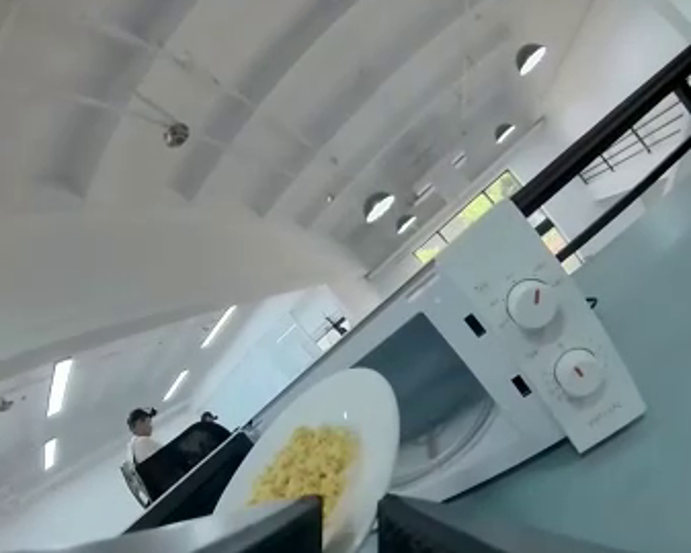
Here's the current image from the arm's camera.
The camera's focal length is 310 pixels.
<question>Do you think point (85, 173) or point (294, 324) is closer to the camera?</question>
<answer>Point (85, 173).</answer>
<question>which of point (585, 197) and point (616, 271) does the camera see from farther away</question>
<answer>Point (585, 197).</answer>
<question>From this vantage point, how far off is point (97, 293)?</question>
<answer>1.92m.</answer>
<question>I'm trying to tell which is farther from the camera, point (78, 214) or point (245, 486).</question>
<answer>Point (78, 214).</answer>
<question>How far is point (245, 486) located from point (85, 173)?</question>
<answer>3.27m.</answer>
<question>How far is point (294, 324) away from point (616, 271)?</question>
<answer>5.37m.</answer>
